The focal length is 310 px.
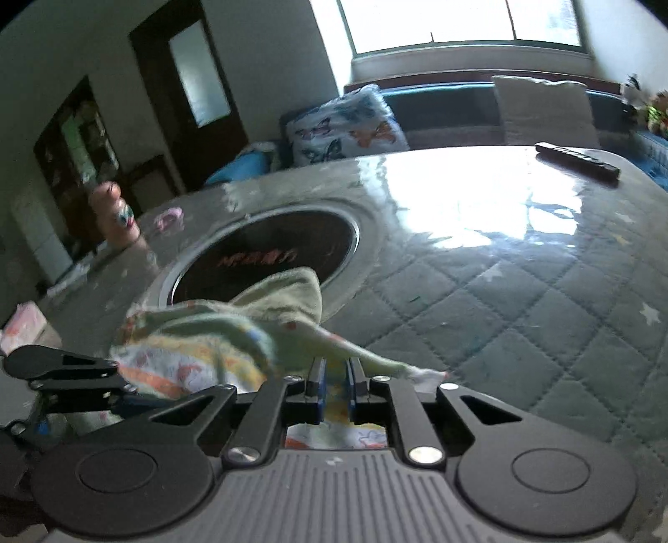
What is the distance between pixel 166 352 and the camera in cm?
21.5

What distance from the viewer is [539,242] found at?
238 mm

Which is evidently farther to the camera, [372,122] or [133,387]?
[372,122]

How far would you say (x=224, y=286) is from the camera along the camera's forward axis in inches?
12.96

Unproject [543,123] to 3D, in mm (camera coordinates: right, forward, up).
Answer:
(1117, 1196, 891)

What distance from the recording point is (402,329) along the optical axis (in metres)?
0.209

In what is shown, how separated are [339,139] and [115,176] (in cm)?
254.5

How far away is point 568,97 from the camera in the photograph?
1.055 meters

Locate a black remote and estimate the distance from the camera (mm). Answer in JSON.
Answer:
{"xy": [575, 161], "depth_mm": 345}

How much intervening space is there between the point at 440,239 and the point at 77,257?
201.73 inches

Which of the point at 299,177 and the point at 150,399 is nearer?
the point at 150,399

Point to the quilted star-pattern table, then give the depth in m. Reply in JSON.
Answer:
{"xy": [521, 301], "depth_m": 0.194}

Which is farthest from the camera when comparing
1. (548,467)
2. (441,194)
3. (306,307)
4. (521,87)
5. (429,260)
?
(521,87)

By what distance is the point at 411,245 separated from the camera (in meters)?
0.288

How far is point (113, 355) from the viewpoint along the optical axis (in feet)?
0.801

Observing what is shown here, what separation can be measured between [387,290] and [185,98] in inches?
117.56

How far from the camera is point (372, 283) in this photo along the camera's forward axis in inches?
10.13

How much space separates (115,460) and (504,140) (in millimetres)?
1927

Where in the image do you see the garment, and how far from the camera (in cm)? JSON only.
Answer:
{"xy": [234, 329], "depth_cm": 21.5}

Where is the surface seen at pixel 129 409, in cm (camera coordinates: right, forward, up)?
(-11.8, 14.0, -6.8)

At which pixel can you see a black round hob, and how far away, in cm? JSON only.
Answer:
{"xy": [267, 259], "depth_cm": 34.9}
